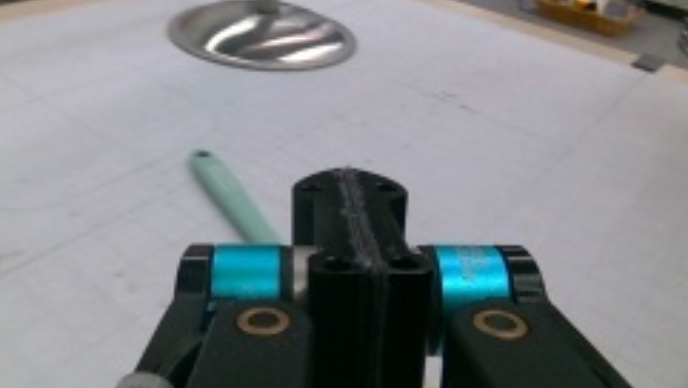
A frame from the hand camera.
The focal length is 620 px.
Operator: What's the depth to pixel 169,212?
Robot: It's about 11.2 inches away.
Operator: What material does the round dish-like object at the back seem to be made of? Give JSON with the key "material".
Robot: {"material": "metal"}
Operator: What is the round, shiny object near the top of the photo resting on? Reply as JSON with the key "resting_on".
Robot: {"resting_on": "white table surface"}
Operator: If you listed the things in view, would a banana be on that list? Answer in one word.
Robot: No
